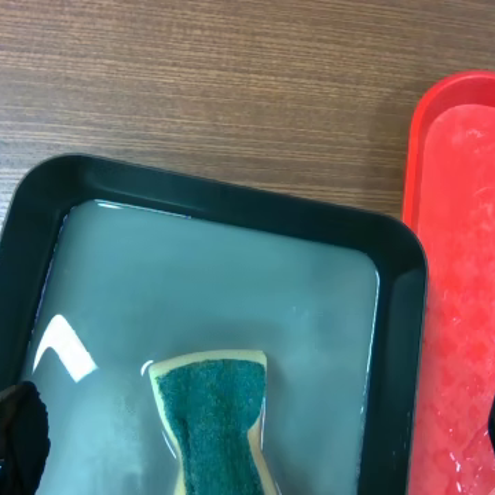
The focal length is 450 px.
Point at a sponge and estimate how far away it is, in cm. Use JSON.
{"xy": [213, 421], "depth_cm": 19.1}
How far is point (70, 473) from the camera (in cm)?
20.7
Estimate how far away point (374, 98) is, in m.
0.274
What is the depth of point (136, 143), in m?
0.252
